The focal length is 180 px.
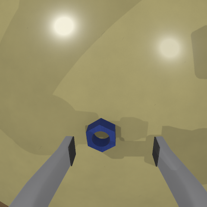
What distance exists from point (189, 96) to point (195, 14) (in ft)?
0.30

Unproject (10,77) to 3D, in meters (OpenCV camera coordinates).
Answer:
(-0.114, -0.031, 0.201)

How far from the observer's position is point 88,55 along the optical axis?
184mm

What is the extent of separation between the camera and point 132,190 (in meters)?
0.25

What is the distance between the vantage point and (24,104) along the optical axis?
213mm

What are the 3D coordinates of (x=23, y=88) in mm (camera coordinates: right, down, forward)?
(-98, -18, 205)

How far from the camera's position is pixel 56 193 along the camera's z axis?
271 millimetres

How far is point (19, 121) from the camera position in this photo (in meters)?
0.22

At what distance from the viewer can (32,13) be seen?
6.75 inches

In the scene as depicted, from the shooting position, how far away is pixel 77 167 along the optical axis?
0.24 metres

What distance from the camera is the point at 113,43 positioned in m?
0.18

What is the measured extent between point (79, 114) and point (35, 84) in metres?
0.06

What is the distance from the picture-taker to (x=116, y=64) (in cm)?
18.5

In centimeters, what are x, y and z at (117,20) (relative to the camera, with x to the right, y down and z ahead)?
(1.3, -8.3, 16.8)
